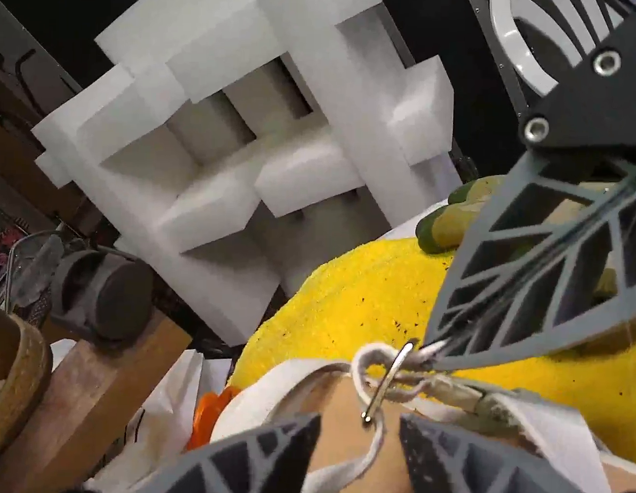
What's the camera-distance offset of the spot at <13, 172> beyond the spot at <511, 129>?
1175mm
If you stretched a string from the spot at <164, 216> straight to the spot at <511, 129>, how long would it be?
829mm
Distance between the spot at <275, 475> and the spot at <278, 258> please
1261mm
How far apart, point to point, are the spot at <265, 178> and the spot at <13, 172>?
1919mm
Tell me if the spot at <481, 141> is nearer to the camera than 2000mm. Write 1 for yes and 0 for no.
1
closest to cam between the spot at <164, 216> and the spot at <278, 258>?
The spot at <164, 216>
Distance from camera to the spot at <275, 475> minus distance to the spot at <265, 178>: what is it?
-848mm
